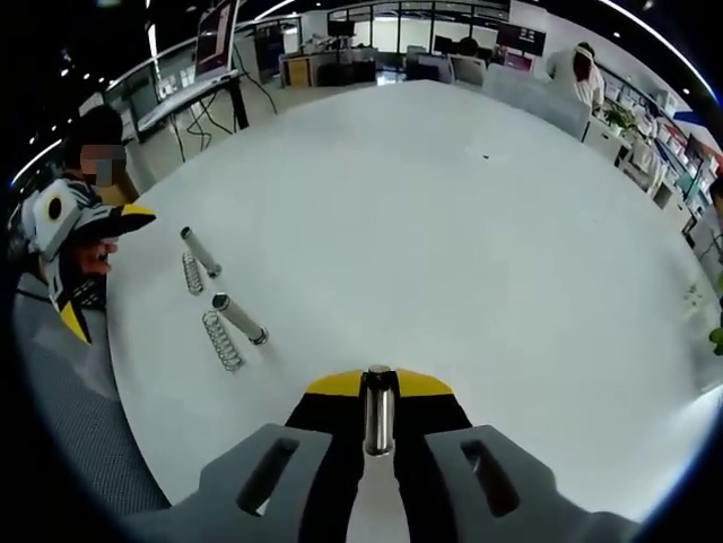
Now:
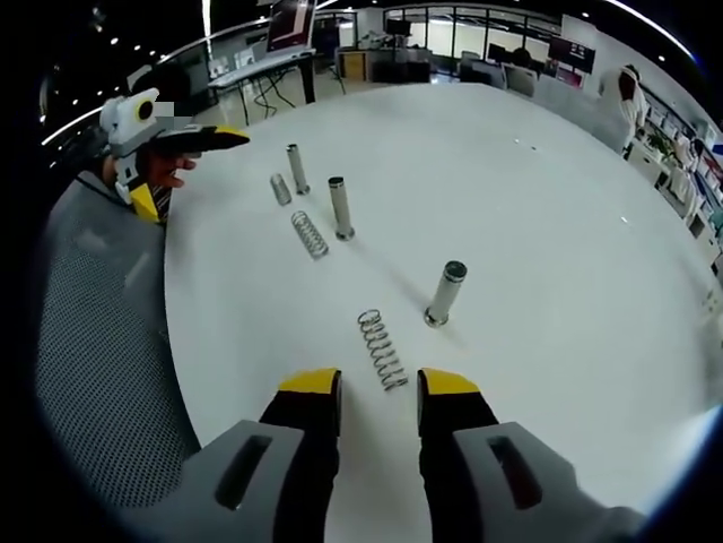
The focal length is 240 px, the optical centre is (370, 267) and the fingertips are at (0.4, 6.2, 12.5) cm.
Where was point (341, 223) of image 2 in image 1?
[248, 332]
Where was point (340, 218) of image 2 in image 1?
[245, 329]
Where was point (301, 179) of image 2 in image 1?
[207, 260]
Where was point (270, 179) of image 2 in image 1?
[182, 258]
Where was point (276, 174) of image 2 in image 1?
[187, 252]
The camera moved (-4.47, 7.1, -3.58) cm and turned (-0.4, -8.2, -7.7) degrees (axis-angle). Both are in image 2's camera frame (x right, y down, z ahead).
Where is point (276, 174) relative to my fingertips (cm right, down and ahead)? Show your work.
Same point in image 1: (187, 252)
Lens distortion: large, but it has little effect on this depth
With the camera's turn undone = (187, 252) rotated by (0.4, 8.2, 7.7) degrees = (239, 232)
Disparity in y = 232 - 174 = 58 px
Pixels from centre = 232 - 267 = -35 px
Depth = (focal length * move down - pixels from centre * move ahead) / disparity = (240 * 7.1 - (-35) * (-3.58)) / 58 = (1704 - 125.3) / 58 = 1578.7 / 58 = 27.2 cm
Right of the camera: about -12.0 cm
Down from the camera: about -11.8 cm
Offset = (right, down, depth) - fingertips = (-12.0, -11.8, 27.2) - (0.4, 6.2, 12.5) = (-12.4, -18.0, 14.7) cm
Between the fingers? no
